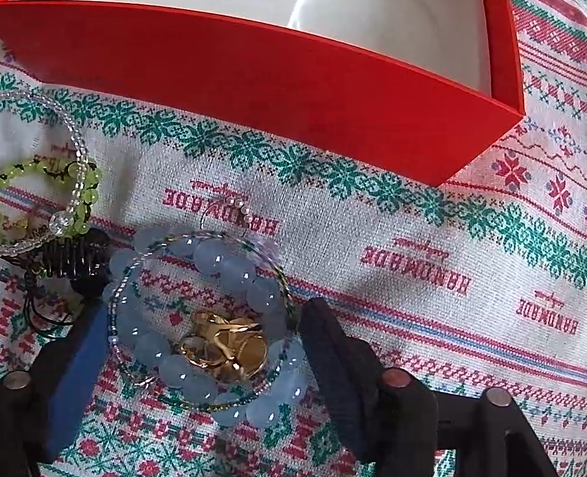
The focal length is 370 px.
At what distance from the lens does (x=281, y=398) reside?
0.12m

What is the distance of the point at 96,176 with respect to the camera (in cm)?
12.2

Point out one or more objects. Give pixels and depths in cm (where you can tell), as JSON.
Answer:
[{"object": "pale blue bead bracelet", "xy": [221, 262]}, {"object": "black hair clip", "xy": [68, 262], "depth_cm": 11.3}, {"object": "clear bead bracelet", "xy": [74, 145]}]

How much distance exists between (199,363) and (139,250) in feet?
0.15

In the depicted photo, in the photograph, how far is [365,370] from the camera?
8.5 cm

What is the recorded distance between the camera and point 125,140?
0.406 feet

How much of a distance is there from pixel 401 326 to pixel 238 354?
0.06m

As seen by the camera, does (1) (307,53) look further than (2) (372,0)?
No

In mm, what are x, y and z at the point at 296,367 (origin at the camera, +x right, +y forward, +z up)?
(2, 122, -44)

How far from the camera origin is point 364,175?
12.8 centimetres

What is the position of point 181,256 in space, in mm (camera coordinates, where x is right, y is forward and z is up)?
(-38, 123, -6)

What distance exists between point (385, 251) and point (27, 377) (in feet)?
0.37

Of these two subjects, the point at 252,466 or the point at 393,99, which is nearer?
the point at 393,99

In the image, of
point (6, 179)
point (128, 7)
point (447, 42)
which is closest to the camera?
point (128, 7)

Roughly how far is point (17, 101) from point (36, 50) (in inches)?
1.36

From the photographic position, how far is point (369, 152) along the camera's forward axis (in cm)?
12.2

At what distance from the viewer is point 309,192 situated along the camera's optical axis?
0.411ft

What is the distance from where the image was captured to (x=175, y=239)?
4.86 inches
